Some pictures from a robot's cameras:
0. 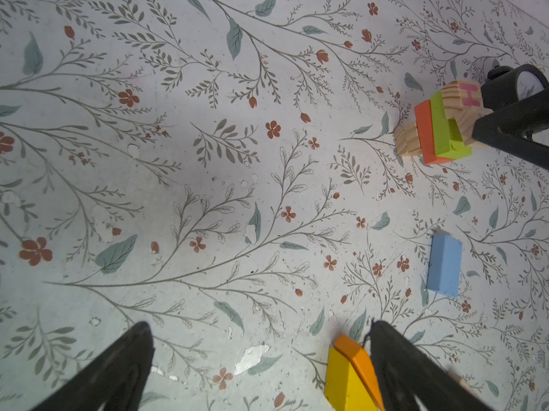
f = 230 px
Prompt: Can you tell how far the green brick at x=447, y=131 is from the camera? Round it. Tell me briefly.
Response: Roughly 0.22 metres from the viewpoint.

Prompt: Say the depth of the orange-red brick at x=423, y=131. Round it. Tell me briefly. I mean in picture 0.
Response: Estimated at 0.25 metres.

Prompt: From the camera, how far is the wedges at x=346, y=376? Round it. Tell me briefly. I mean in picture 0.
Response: 0.20 metres.

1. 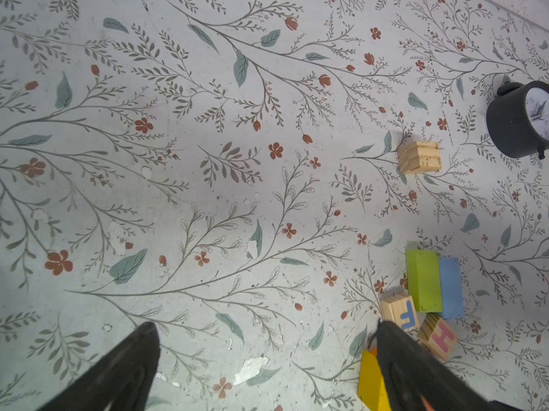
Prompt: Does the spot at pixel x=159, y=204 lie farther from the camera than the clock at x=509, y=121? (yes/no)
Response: no

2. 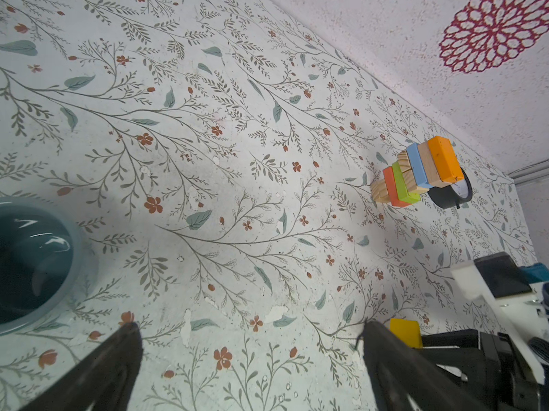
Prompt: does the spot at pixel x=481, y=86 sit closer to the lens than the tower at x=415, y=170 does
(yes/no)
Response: no

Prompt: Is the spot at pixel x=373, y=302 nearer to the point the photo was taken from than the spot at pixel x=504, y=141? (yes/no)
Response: yes

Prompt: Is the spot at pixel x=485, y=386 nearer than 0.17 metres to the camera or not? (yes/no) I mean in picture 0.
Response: no

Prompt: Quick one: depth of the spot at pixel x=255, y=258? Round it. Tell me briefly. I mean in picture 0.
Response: Roughly 0.21 metres.

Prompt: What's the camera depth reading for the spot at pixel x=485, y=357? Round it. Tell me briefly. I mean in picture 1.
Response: Roughly 0.28 metres from the viewpoint.

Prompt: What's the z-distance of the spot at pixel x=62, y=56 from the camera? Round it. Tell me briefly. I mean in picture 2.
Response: About 0.24 metres from the camera.

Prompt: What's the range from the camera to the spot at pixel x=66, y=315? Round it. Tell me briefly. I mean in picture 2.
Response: Roughly 0.18 metres from the viewpoint.

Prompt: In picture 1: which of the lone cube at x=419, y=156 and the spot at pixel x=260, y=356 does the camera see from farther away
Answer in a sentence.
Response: The lone cube at x=419, y=156 is farther.

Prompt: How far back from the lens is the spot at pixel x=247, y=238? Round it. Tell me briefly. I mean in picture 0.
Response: 0.21 metres from the camera.

